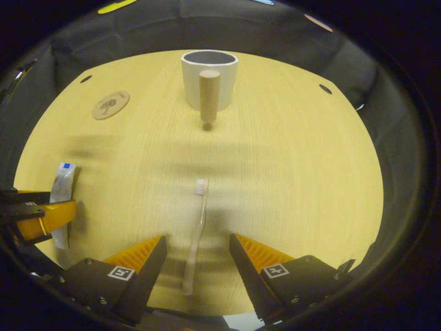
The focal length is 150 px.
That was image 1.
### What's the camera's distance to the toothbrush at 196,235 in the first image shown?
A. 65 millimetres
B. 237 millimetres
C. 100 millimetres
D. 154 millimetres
D

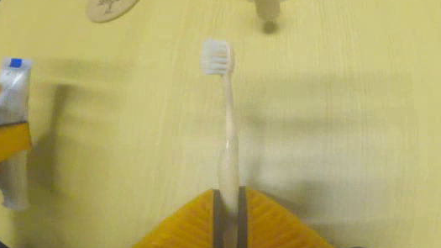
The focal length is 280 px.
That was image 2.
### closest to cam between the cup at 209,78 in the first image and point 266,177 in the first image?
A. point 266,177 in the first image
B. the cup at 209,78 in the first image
B

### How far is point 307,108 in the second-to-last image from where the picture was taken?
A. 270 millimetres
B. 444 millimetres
A

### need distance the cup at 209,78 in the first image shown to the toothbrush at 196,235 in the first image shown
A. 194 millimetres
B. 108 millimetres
A

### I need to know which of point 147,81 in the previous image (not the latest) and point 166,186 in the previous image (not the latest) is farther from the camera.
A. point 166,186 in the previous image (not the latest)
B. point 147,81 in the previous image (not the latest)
B

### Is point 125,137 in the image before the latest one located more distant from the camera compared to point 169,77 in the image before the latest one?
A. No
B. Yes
A

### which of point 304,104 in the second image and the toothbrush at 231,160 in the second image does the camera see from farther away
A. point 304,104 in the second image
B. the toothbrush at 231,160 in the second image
A

